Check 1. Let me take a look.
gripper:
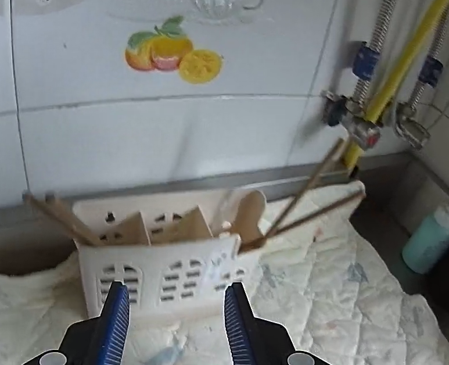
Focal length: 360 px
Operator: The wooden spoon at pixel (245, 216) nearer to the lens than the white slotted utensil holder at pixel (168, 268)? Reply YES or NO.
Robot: NO
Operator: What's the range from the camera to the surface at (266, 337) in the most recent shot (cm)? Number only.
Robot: 8.7
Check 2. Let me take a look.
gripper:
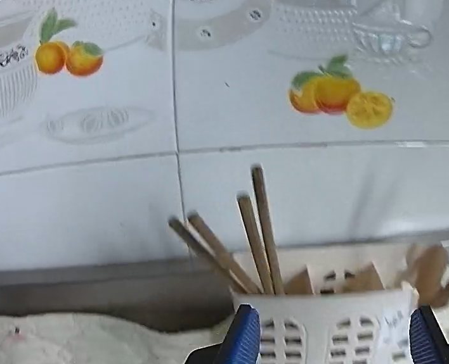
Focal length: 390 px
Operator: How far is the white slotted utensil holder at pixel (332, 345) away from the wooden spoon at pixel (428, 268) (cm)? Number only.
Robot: 12.1
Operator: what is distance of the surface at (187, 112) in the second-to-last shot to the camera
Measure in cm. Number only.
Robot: 36.9
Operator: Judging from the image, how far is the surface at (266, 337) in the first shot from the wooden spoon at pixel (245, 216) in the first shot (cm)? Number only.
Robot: 31.1
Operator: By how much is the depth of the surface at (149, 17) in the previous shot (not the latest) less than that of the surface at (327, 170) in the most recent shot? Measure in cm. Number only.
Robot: 7.8
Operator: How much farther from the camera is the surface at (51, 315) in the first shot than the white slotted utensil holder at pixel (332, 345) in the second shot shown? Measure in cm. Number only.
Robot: 5.3
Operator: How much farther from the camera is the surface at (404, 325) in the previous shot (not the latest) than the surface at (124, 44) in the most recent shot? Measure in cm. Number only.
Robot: 13.6
